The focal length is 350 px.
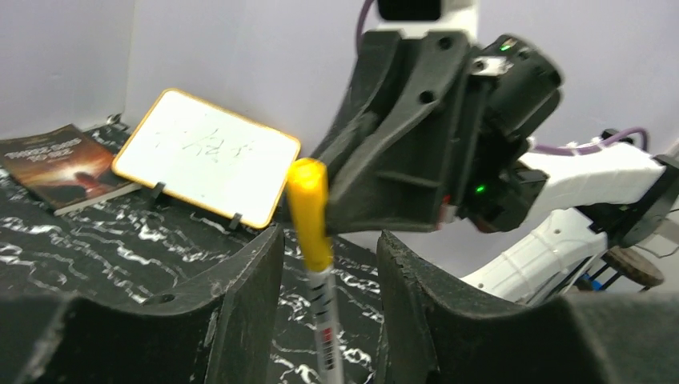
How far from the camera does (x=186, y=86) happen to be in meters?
0.755

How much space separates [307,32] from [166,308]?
671 millimetres

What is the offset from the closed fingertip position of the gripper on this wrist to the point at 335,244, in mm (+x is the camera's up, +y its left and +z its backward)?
(-84, -6, -576)

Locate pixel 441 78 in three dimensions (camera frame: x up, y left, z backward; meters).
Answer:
(0.054, -0.050, -0.159)

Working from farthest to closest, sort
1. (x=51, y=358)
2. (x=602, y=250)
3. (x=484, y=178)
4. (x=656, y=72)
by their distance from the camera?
1. (x=656, y=72)
2. (x=602, y=250)
3. (x=484, y=178)
4. (x=51, y=358)

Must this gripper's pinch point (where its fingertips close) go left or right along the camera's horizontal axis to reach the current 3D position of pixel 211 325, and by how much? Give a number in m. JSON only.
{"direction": "left", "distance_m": 0.021}

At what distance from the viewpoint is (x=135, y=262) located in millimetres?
504

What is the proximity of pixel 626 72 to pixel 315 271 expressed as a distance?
0.668m

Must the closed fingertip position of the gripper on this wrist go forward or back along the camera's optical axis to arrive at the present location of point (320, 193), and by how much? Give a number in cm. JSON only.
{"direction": "back", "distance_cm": 3.5}

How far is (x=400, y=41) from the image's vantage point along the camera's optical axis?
0.181 m

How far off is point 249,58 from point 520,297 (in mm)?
633

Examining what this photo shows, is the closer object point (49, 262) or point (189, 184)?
point (49, 262)

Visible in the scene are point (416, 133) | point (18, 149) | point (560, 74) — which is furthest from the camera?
point (18, 149)

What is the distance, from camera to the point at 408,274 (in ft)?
0.309

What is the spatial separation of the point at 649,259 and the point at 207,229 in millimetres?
2430

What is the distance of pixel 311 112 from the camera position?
2.322 ft

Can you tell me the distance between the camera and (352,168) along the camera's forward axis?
0.129 meters

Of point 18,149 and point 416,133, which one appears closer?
point 416,133

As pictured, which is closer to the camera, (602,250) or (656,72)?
(602,250)

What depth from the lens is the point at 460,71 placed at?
0.166 metres

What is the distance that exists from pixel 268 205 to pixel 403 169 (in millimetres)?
521

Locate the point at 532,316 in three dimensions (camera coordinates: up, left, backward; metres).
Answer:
(-0.014, -0.023, -0.039)

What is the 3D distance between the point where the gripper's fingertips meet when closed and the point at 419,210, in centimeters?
5.1

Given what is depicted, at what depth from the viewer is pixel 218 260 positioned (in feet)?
1.866

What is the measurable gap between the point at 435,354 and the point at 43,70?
798 mm

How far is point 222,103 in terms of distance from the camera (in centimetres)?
74.9

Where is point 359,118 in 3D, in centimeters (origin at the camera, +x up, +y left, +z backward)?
(3.5, -1.2, -15.7)
